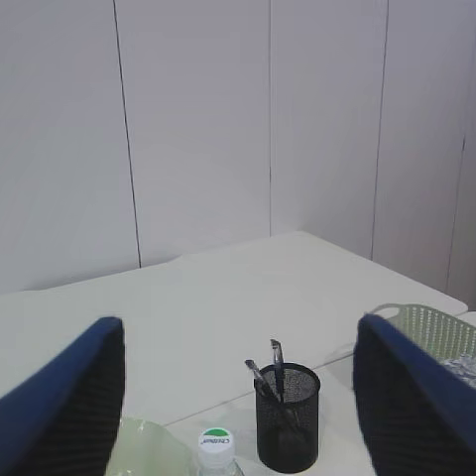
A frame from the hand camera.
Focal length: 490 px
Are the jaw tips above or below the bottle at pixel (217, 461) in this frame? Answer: above
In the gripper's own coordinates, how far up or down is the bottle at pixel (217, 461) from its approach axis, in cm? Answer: down by 26.1
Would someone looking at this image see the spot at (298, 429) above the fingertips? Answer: no
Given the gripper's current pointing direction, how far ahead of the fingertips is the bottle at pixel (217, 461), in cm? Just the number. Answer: 21.0
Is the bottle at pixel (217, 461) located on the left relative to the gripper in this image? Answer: yes
